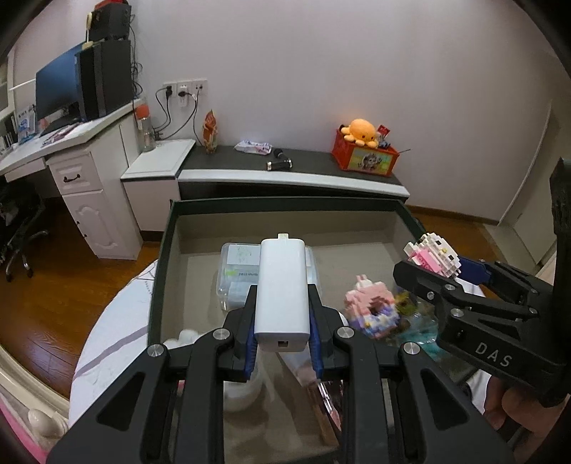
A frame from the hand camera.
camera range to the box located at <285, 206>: 237 mm.
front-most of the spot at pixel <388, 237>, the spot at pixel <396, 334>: The spot at pixel <396, 334>.
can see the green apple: No.
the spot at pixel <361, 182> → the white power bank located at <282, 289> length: 1062 mm.
